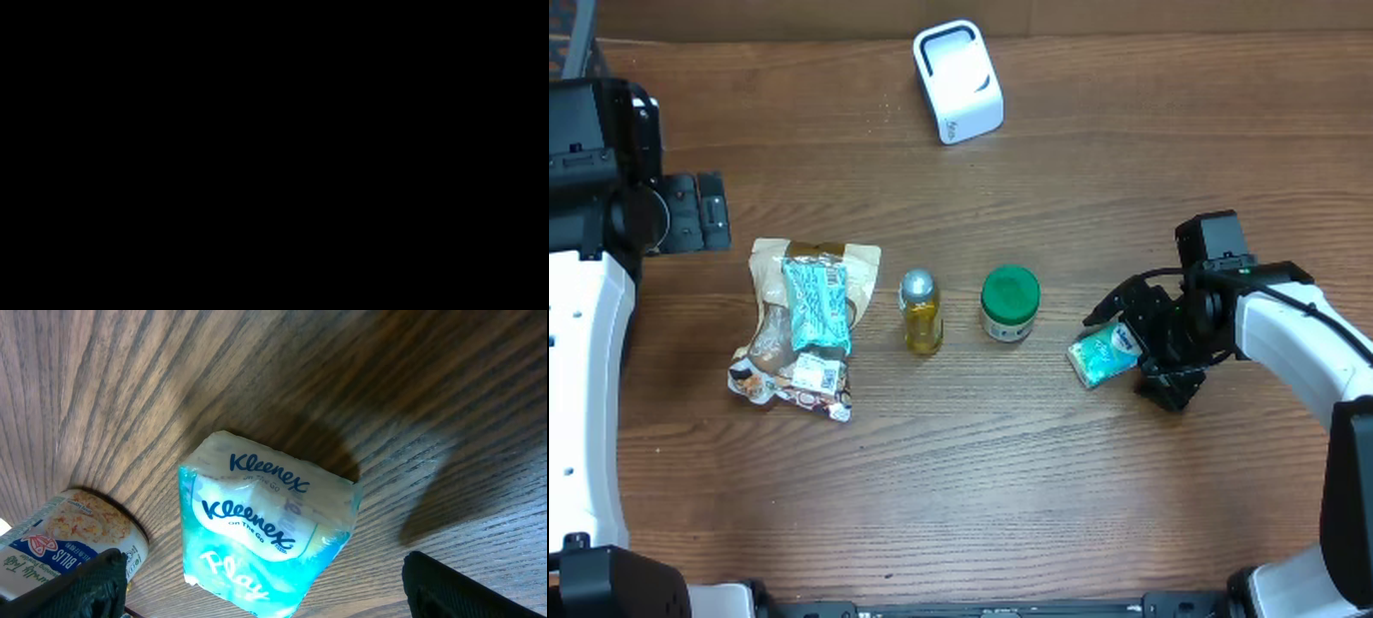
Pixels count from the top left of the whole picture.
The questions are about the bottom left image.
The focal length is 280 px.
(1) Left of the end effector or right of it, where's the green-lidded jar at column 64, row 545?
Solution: Left
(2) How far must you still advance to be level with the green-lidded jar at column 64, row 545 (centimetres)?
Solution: 3.4 cm
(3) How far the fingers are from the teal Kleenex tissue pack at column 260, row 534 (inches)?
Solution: 0.8 in
